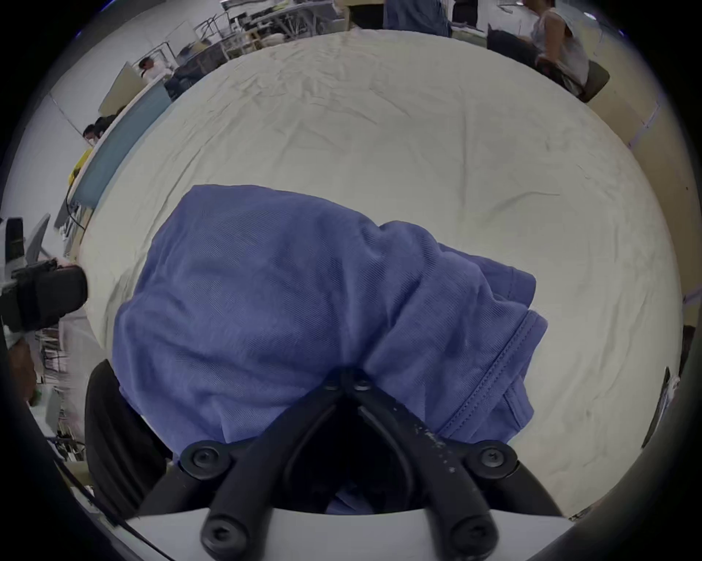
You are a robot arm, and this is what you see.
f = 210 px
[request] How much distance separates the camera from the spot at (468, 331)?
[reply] 9.0 centimeters
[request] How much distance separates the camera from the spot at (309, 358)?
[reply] 9.1 centimeters
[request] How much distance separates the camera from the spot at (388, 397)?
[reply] 7.3 centimeters
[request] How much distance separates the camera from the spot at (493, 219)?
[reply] 11.9 centimeters
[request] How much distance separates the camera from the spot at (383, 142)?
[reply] 14.9 centimeters
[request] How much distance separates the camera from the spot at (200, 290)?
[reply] 9.5 centimeters
